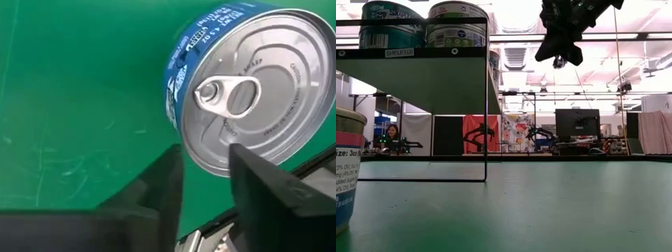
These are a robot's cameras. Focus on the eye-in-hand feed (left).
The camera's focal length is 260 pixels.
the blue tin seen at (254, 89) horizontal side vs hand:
right
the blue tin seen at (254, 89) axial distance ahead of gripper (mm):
13
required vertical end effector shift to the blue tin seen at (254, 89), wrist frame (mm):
24 up
